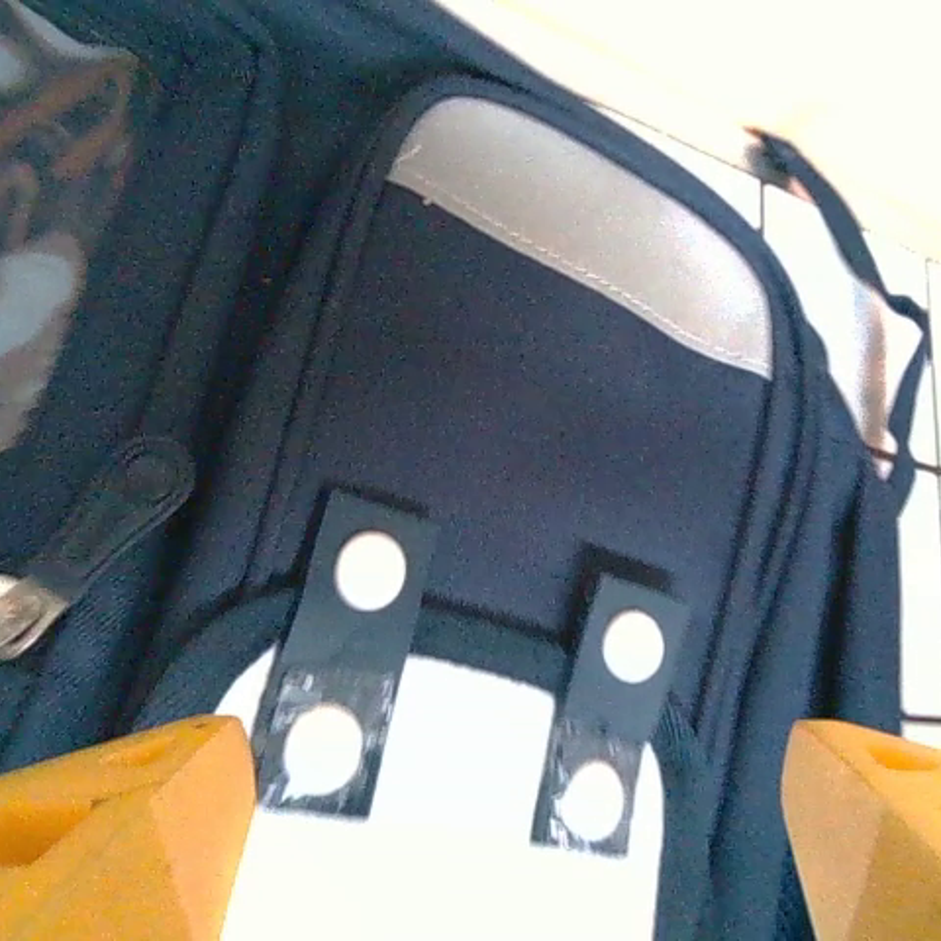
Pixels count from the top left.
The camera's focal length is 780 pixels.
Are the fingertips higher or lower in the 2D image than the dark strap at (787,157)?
Lower
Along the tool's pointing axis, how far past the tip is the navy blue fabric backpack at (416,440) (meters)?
About 0.076 meters
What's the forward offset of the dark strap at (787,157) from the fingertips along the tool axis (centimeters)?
About 26.3 centimeters
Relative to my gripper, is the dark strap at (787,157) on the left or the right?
Right
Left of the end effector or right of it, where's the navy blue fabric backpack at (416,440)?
Left
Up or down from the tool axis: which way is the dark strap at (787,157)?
Up
